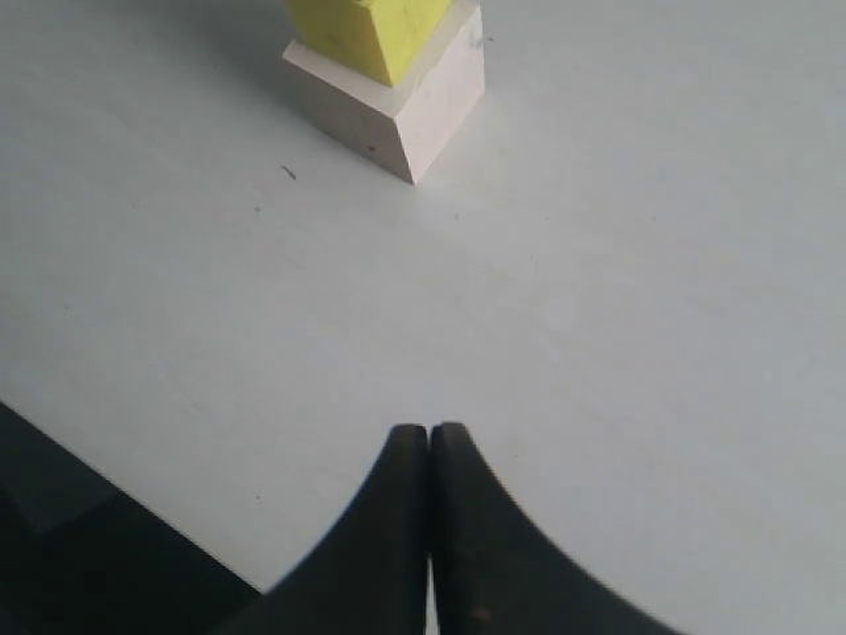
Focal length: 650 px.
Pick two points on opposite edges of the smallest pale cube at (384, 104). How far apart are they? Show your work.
True size: about 11.2 cm
Opposite edges: (313, 122), (484, 79)
Size in the image = sqrt((484 - 313)^2 + (122 - 79)^2) = 176 px
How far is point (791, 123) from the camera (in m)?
0.393
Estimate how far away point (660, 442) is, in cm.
35.1
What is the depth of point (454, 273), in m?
0.393
